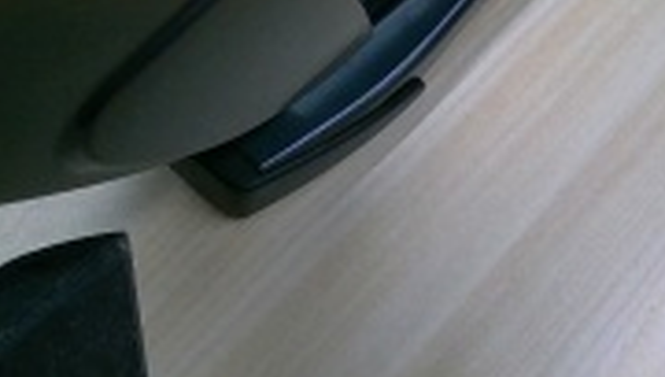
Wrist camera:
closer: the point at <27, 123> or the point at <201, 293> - the point at <27, 123>
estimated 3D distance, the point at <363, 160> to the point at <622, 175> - 5.9 cm
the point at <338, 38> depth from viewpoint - 13.4 cm
